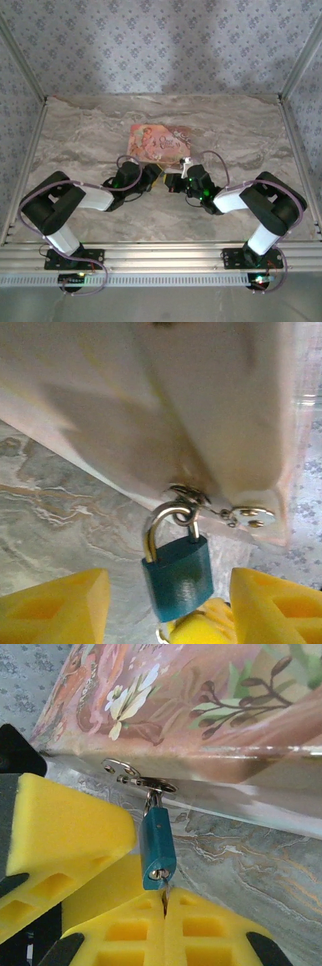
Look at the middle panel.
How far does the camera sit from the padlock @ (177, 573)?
91 millimeters
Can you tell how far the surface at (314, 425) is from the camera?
697 millimeters
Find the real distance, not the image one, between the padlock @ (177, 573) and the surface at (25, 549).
59 millimeters
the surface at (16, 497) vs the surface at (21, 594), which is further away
The surface at (16, 497)
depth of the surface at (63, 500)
114 millimeters
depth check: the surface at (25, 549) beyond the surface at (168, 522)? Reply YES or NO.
NO
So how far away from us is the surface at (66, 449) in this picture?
98 millimeters
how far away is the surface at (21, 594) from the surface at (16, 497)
37 millimeters
